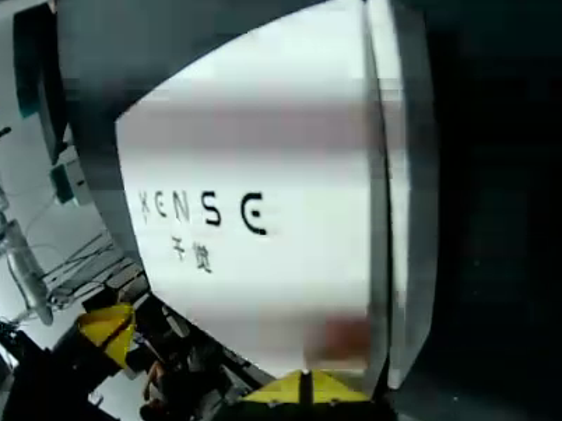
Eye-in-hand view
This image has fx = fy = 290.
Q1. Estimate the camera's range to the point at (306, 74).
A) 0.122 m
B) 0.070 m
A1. B

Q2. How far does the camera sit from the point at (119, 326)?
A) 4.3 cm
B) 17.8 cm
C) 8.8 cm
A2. B

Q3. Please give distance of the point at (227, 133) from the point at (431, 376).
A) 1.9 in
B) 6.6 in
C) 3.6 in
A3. B

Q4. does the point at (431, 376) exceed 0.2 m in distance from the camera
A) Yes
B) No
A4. B

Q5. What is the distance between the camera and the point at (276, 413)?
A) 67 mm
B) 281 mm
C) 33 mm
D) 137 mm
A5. A

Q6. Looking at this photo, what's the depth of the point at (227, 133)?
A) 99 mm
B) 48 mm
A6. A

